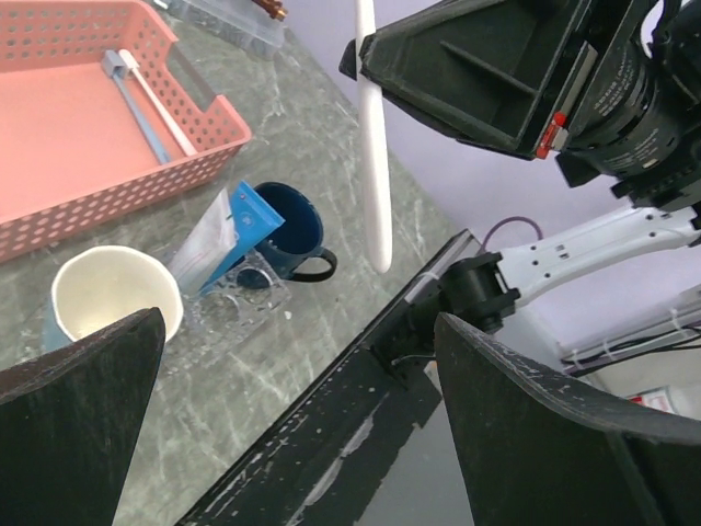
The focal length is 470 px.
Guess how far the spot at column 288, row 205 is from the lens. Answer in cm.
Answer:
~51.3 cm.
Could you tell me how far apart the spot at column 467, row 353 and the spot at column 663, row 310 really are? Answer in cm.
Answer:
~79.2 cm.
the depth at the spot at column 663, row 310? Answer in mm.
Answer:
~765 mm.
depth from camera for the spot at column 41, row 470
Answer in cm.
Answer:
~8.0 cm.
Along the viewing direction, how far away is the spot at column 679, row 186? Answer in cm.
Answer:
~29.9 cm.
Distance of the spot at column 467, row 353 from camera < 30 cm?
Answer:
Yep.
